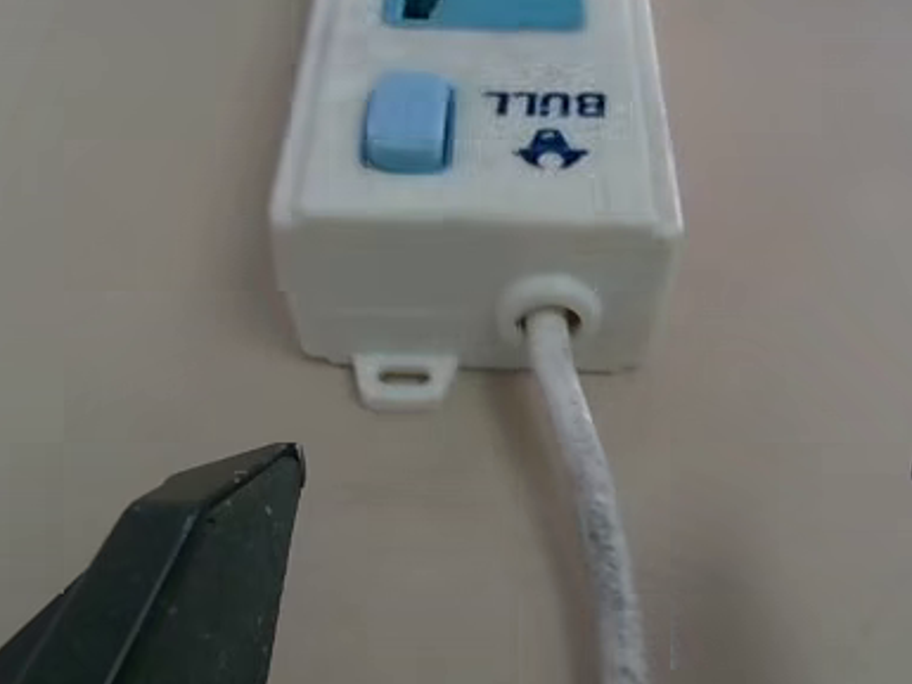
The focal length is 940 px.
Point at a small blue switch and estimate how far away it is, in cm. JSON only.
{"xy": [403, 126], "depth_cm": 12.7}
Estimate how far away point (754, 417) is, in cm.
14.8
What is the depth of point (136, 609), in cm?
6.5
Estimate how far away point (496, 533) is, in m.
0.13
